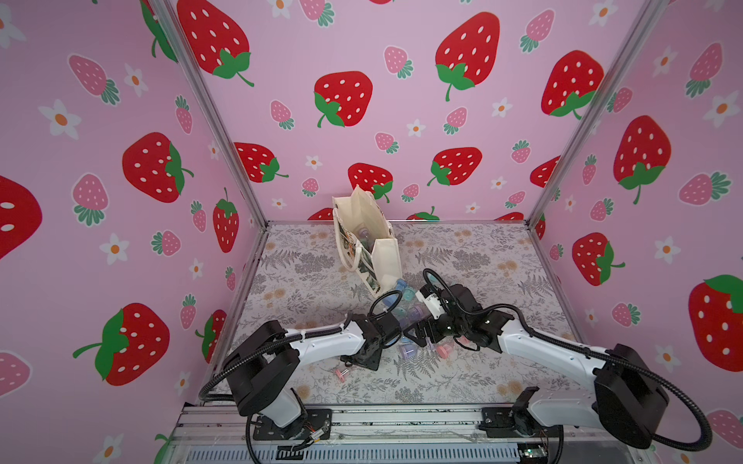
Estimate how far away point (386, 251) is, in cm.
88.0
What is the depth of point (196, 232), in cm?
84.5
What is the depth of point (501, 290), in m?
1.024
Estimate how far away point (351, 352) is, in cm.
59.2
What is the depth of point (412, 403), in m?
0.794
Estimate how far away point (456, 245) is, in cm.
116.1
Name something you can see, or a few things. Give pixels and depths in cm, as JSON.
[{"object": "lilac hourglass", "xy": [408, 351], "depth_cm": 84.7}]
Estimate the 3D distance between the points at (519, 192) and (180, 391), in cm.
133.5
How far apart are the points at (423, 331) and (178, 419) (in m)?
0.705
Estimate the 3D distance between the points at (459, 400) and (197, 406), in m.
0.764
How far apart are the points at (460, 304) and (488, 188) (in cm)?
67.9
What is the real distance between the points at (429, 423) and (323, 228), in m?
0.821
